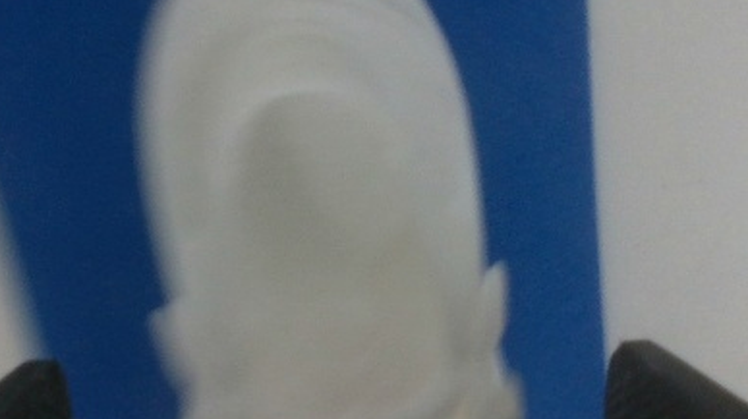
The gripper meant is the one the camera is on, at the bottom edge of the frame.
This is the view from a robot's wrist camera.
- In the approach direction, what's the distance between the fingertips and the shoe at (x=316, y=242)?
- Around 1.6 in forward.
